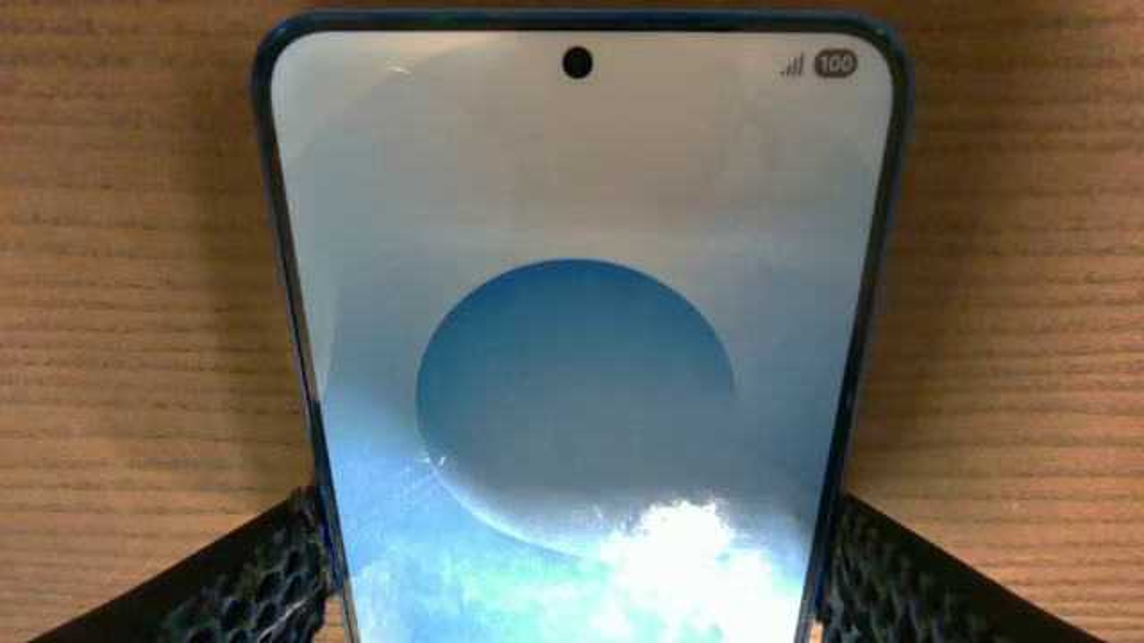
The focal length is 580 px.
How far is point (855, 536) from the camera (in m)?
0.084
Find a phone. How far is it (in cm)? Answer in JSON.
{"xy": [581, 186], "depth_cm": 6.8}
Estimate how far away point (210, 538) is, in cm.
9.8
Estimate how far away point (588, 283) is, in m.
0.072
